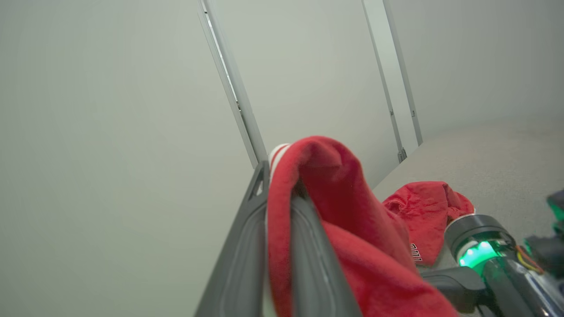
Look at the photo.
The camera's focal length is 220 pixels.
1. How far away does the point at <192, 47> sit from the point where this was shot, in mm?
About 636mm from the camera.
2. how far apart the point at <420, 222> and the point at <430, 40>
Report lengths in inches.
~43.2in
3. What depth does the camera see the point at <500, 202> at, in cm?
Around 44.3cm.
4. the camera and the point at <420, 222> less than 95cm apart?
yes
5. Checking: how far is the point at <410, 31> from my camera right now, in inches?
44.4in from the camera.
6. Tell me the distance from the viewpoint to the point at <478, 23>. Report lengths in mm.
The point at <478, 23> sits about 909mm away.
